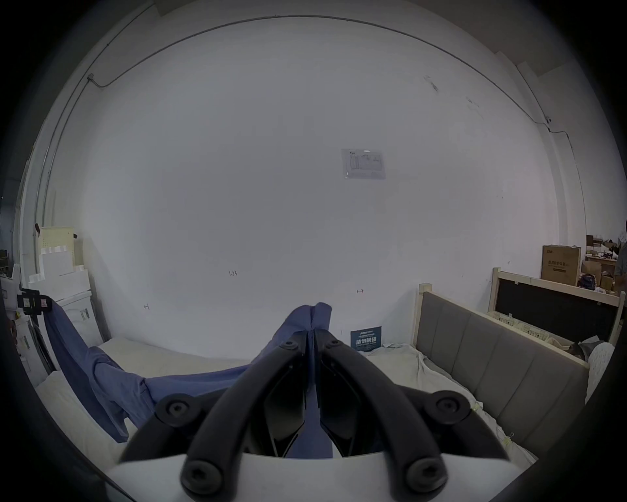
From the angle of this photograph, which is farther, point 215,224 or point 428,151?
point 428,151

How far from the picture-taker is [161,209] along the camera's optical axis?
773 millimetres

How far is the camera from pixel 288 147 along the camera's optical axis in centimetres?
81.2

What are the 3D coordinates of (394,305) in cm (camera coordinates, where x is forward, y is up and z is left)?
(90.5, -28.9, -42.8)

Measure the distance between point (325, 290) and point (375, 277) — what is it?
25.4cm

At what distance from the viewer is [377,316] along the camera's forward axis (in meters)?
0.901

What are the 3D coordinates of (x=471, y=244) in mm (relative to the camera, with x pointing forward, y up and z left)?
(929, 47, -1026)

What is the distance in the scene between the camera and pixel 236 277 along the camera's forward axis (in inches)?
32.75

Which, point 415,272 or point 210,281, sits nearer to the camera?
point 210,281

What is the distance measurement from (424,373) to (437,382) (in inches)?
3.30

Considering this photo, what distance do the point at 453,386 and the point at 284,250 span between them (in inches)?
35.76

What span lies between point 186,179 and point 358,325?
46.36 inches

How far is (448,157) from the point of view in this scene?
34.69 inches

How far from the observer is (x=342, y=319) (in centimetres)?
88.6

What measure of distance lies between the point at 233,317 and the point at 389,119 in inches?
54.34

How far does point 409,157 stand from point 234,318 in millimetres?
1263

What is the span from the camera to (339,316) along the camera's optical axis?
34.81 inches

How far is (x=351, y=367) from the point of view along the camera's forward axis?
0.216ft

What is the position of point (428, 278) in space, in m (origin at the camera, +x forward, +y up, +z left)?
(0.913, -0.152, -0.644)

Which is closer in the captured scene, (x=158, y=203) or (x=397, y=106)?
(x=158, y=203)

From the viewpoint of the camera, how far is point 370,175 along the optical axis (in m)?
0.854
